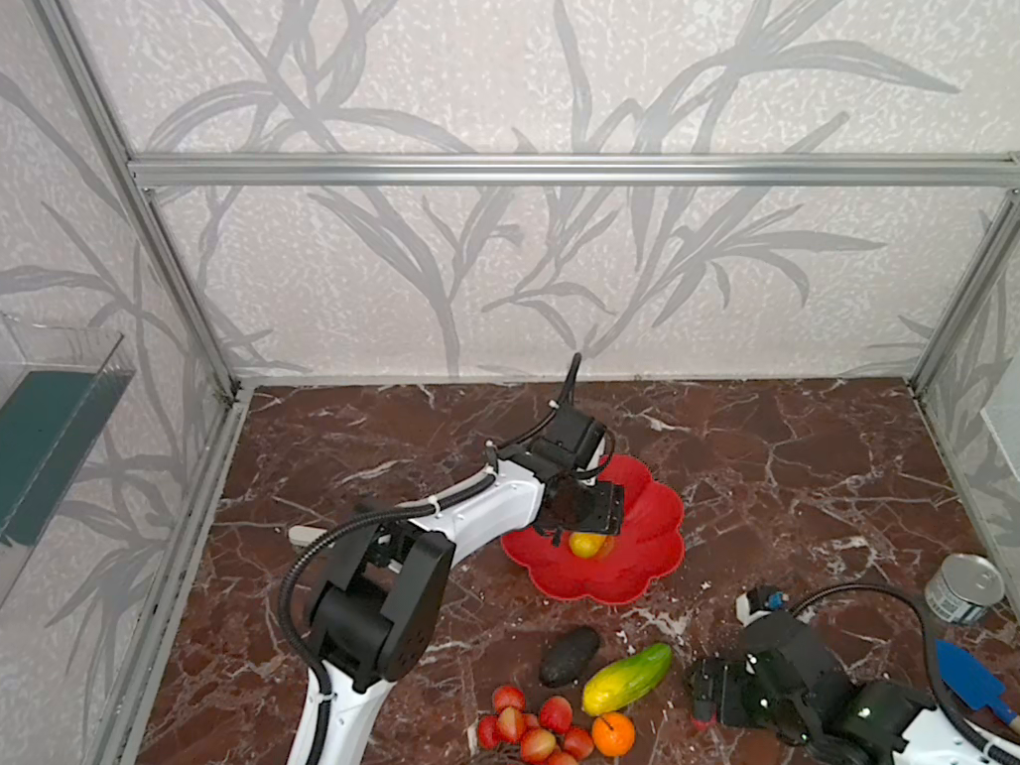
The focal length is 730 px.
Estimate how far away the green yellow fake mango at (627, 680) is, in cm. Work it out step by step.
Physical size: about 13.0 cm
Edges: (581, 708), (673, 652)
Apparent size = sqrt((673 - 581)^2 + (708 - 652)^2) = 108 px
Distance from the camera = focal length * physical size / apparent size = 730 * 13.0 / 108 = 87.9 cm
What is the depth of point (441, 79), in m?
0.895
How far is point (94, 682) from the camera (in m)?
0.926
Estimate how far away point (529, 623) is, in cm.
96.1
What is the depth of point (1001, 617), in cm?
96.6
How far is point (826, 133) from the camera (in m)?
0.958
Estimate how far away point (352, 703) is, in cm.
59.5
